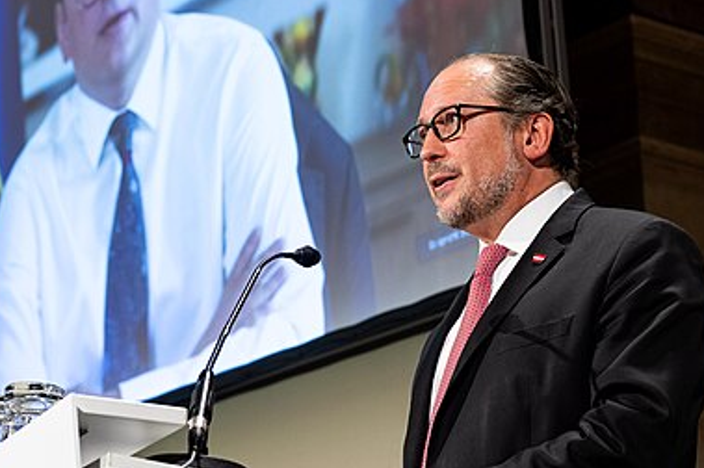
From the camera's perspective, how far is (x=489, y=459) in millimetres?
4708

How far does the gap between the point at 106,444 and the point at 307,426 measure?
4632mm

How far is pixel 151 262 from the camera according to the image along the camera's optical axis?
940 centimetres

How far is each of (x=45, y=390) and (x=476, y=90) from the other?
0.71m

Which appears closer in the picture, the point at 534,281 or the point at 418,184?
the point at 534,281

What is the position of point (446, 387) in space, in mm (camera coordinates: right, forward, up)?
(122, 4894, -197)

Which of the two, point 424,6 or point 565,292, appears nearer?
point 565,292

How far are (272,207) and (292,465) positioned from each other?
683mm

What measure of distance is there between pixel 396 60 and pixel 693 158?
151 centimetres

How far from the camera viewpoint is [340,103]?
8.53 m

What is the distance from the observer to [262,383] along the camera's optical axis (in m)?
8.50

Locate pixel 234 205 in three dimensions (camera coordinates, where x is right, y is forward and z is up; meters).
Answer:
(-0.28, 9.00, 0.07)

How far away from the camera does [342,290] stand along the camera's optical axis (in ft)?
27.1

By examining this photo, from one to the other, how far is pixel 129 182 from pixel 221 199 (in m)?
0.67

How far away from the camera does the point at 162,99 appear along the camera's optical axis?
9.64 m

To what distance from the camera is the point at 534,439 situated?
4.68 metres

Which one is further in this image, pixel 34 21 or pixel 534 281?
pixel 34 21

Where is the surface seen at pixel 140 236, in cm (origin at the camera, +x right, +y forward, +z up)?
(-53, 954, -1)

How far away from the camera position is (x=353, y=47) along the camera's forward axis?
8526 mm

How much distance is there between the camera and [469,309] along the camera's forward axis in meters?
5.06

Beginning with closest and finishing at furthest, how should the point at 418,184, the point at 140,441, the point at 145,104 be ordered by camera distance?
1. the point at 140,441
2. the point at 418,184
3. the point at 145,104

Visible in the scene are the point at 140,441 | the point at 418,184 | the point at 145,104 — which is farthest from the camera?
the point at 145,104

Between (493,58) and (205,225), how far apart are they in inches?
157
